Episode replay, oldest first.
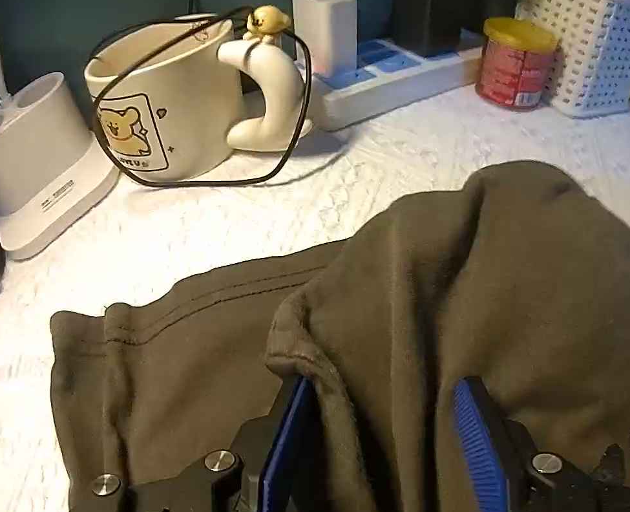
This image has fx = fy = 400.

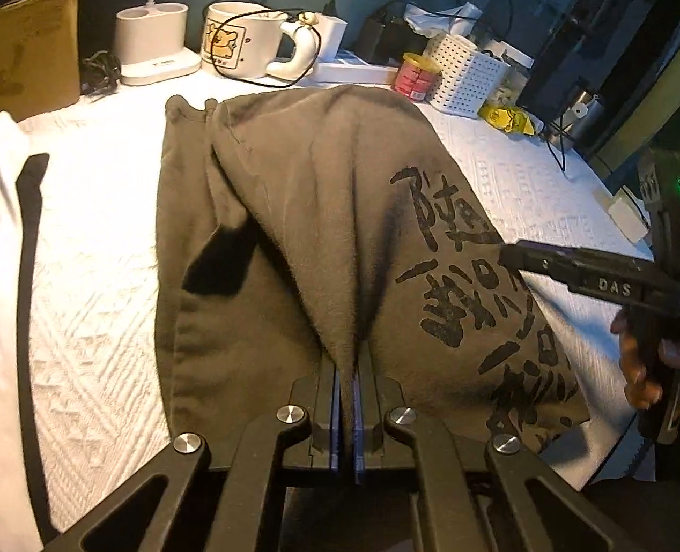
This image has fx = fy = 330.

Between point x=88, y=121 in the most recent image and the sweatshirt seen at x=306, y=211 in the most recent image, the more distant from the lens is point x=88, y=121 in the most recent image.
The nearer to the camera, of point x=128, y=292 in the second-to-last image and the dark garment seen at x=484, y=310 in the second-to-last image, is the dark garment seen at x=484, y=310 in the second-to-last image.
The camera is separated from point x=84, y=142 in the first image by 25.0 centimetres.
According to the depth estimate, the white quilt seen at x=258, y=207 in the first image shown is 21.6 centimetres from the camera.
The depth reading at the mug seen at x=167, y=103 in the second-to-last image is 19.6 centimetres.
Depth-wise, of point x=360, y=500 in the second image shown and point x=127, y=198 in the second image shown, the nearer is point x=360, y=500 in the second image shown.
